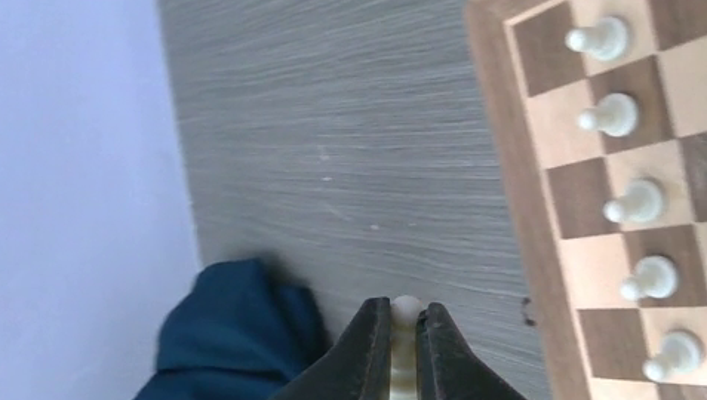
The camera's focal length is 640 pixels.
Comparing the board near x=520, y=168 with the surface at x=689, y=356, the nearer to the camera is the surface at x=689, y=356.
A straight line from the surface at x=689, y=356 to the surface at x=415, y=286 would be 19 cm long.
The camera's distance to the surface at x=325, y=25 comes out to 41 cm.
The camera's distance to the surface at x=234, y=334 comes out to 48 cm.
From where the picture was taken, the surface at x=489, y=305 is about 34 cm away.
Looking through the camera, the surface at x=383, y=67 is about 38 cm away.
